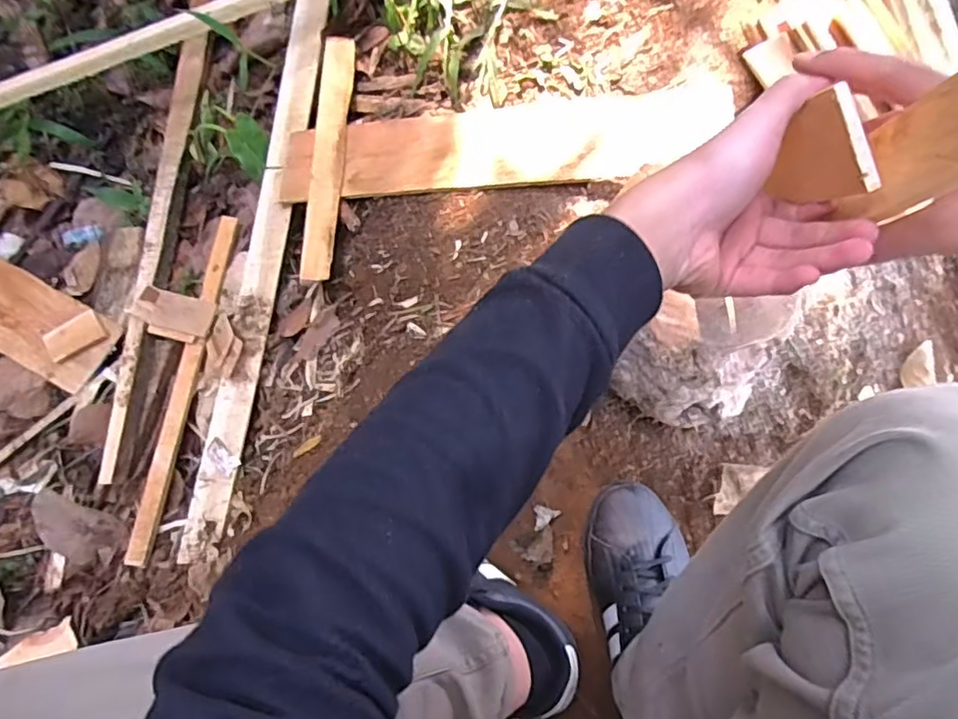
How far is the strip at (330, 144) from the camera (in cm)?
78.0
